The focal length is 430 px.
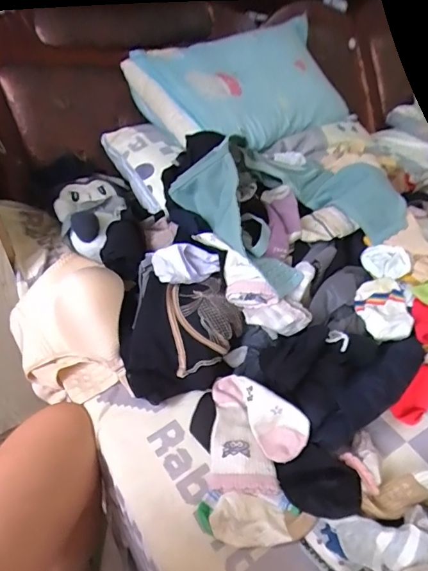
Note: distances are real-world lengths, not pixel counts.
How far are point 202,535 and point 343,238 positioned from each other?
1.498 ft

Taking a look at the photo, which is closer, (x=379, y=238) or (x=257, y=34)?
(x=379, y=238)

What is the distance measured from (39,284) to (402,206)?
1.890ft

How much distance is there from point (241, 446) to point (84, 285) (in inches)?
12.28

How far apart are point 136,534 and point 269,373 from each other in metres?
0.26

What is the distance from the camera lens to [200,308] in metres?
0.60

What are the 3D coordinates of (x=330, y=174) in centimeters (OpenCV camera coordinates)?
(20.8, -19.7, 77.0)

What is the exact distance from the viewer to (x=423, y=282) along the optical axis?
0.65 meters

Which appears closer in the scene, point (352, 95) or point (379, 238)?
point (379, 238)

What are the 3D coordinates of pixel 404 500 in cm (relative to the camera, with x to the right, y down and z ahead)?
(21.8, 24.5, 49.5)

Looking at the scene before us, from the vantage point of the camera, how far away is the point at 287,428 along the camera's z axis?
533 mm

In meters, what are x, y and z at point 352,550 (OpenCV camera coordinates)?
(0.143, 0.272, 0.445)

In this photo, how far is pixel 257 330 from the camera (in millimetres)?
620

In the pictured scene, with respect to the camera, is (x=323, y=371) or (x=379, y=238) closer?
(x=323, y=371)

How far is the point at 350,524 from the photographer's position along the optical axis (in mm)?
452

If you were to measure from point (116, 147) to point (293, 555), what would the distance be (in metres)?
0.79

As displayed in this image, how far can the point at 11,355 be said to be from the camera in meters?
0.82

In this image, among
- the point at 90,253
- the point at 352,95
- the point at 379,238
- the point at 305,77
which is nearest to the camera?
the point at 379,238

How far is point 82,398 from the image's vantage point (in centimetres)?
61.8

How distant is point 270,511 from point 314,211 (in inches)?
17.29

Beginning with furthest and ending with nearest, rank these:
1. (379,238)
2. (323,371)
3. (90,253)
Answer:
1. (90,253)
2. (379,238)
3. (323,371)

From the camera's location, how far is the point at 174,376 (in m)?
0.59

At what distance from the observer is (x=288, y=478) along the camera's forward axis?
1.665 feet
